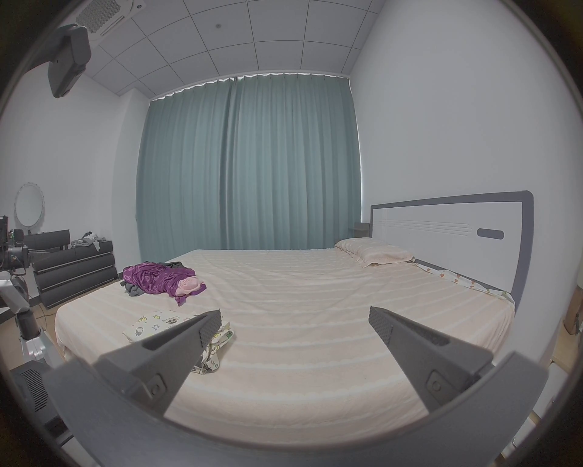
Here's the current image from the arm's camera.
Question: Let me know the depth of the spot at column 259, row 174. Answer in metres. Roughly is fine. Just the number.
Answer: 1.84

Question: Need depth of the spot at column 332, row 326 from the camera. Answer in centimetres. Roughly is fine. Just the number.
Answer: 43

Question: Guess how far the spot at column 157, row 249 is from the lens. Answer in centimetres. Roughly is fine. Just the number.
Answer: 191

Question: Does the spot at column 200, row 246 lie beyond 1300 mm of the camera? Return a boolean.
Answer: True

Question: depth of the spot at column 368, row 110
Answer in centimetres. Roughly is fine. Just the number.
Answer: 143

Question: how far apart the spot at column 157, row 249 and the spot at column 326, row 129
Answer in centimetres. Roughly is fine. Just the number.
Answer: 293

